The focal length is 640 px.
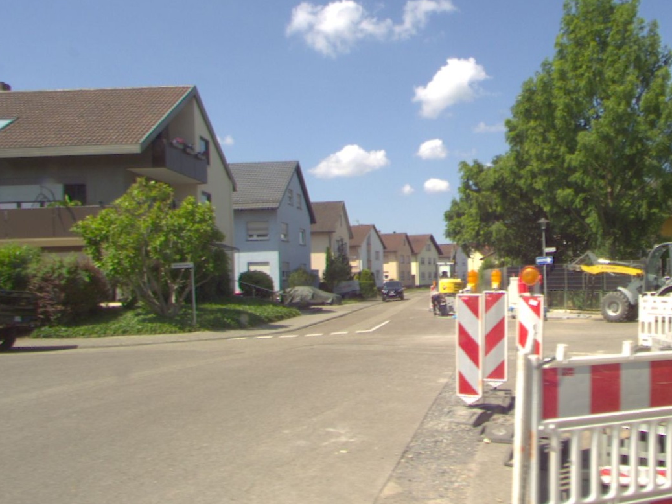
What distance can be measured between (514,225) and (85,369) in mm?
27671

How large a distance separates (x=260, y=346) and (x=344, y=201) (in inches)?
2281

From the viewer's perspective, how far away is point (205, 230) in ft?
73.4

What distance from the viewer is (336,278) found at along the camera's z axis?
180ft

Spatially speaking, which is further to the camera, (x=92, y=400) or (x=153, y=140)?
(x=153, y=140)

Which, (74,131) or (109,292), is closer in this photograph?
(109,292)

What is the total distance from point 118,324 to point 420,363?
1323 centimetres

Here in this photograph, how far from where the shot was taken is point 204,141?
116 ft

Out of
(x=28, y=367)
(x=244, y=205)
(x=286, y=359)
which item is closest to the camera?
(x=286, y=359)

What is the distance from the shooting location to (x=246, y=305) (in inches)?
1124

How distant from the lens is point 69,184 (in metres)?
29.1

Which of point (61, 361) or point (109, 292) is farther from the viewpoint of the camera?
point (109, 292)

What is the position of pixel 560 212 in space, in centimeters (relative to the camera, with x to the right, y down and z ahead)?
(1024, -179, 2796)

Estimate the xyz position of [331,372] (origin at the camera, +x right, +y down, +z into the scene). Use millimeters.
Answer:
(-43, 1799, 9927)

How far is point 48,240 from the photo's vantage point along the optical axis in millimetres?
29088

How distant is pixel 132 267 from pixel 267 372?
48.8 ft

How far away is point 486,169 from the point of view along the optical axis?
37.1 m

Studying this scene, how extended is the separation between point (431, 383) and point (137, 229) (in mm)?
14961

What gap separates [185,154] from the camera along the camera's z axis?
3013 cm

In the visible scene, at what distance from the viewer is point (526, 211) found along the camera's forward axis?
3488 centimetres

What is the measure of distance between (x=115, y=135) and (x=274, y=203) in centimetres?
1899

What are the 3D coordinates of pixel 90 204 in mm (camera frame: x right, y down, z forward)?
(-9903, -1847, 28326)

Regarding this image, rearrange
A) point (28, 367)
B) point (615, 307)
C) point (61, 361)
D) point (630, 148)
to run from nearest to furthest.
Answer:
point (28, 367) → point (61, 361) → point (615, 307) → point (630, 148)
